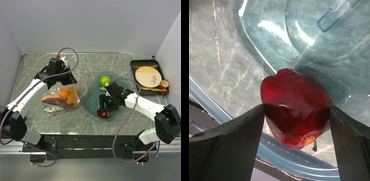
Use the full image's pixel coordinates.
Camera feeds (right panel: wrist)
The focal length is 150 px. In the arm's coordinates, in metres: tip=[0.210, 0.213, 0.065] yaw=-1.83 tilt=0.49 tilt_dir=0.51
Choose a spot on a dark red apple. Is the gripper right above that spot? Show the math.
Dark red apple: at (295, 103)
Spot straight below the gripper: (296, 107)
Error right in the picture ~ 0.003 m
Error up in the picture ~ 0.011 m
Picture right, in the arm's axes = (cos(yaw), sin(yaw)) = (cos(-1.83), sin(-1.83)) = (-0.256, -0.967)
Picture up, in the arm's axes = (-sin(yaw), cos(yaw)) = (0.967, -0.256)
Move = error right * picture right + error up * picture up = 0.003 * (-0.256, -0.967) + 0.011 * (0.967, -0.256) = (0.010, -0.006) m
Goal = tip + move = (0.210, 0.213) + (0.010, -0.006) = (0.220, 0.207) m
Length of the move = sqrt(0.010**2 + (-0.006)**2) = 0.012 m
Lined up (within 0.02 m)? 0.012 < 0.02, so yes
